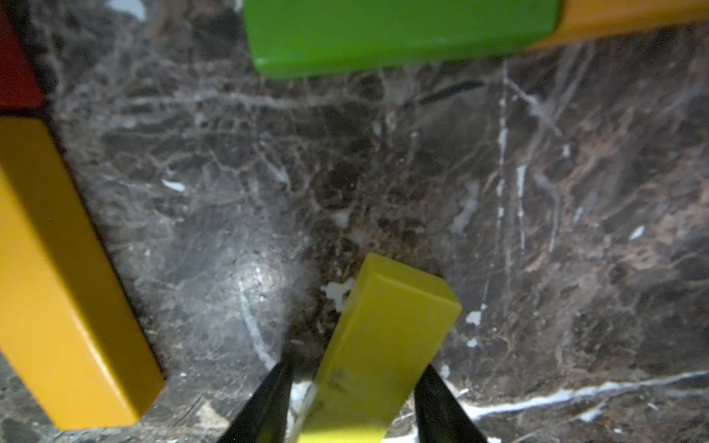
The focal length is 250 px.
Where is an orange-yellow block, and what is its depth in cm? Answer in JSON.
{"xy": [589, 19], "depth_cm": 4.8}
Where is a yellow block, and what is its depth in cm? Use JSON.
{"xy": [72, 342], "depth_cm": 7.2}
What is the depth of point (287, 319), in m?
0.088
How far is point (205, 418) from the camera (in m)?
0.105
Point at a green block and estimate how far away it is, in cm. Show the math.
Location: (308, 37)
Endpoints: (249, 38), (540, 38)
Size in pixels = 540 - 249 = 291 px
Physical size ≈ 5.8 cm
Distance = focal length * physical size / size in pixels = 250 * 5.8 / 291 = 5.0 cm
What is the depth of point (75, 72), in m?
0.062
